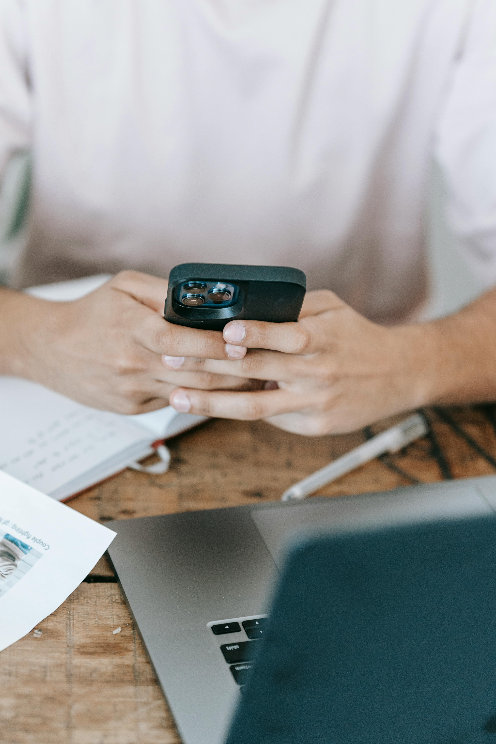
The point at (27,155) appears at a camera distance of 30.1 in.
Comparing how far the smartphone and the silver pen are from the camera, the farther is the silver pen.
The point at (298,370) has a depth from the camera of 21.8 in.
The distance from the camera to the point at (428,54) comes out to 30.6 in.
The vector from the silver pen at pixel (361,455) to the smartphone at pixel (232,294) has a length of 7.5 in.
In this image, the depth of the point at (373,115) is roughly 31.3 in.
